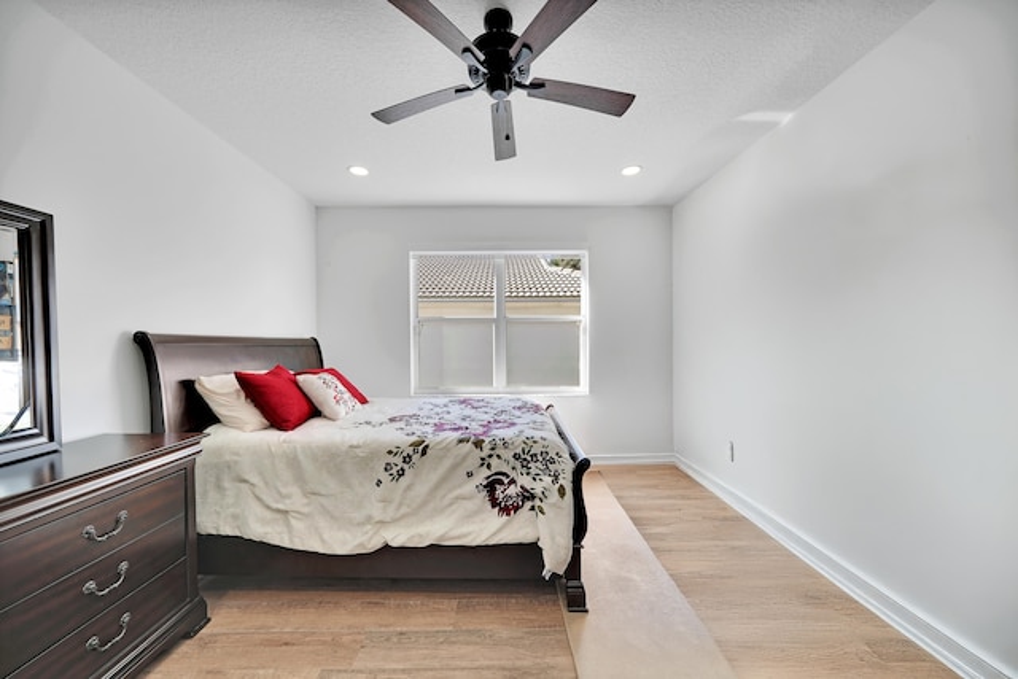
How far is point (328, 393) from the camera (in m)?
2.719
